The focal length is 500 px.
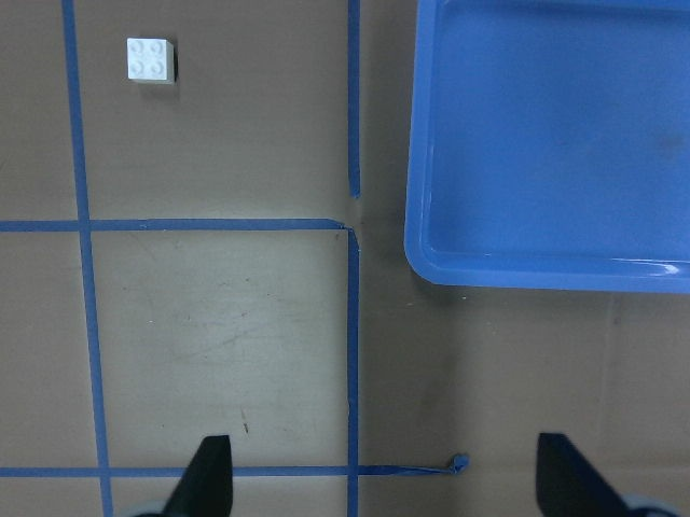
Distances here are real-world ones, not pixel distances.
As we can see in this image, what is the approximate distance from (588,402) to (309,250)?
304mm

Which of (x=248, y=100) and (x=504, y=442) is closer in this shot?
(x=248, y=100)

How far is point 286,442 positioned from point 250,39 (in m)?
0.370

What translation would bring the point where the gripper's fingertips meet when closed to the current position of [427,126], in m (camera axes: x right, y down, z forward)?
(0.053, -0.167, 0.249)

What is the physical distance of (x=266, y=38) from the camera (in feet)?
1.401

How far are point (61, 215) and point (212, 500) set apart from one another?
1.324 ft

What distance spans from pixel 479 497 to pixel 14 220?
509mm

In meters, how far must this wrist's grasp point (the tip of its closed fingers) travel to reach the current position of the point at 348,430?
0.339

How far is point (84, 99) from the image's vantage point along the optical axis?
1.420ft

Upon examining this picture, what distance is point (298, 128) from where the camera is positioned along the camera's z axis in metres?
0.439

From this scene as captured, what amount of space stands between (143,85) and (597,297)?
45.0 centimetres

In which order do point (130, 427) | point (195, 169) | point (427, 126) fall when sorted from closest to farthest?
point (427, 126) < point (195, 169) < point (130, 427)

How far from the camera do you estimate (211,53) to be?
429 mm

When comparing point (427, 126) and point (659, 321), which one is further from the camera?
point (659, 321)

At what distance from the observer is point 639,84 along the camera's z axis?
435 mm

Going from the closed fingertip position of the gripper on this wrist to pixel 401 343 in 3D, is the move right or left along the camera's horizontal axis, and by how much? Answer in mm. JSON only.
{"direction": "right", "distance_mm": 38}

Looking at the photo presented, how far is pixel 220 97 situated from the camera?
434mm

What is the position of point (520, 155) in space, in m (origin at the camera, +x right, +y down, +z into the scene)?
(0.153, -0.093, 0.443)

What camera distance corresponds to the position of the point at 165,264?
1.493 ft

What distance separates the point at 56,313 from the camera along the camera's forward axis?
0.461 metres

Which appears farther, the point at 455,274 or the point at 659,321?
the point at 659,321

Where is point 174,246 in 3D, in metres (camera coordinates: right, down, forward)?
(-0.157, -0.013, 0.453)

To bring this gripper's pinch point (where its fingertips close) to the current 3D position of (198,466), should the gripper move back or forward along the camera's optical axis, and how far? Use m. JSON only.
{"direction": "back", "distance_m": 0.036}

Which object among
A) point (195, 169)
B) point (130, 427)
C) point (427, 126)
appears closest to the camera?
point (427, 126)

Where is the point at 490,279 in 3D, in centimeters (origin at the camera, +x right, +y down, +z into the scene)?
(12.2, 1.6, 42.8)

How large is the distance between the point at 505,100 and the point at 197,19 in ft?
0.894

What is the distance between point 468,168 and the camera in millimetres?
444
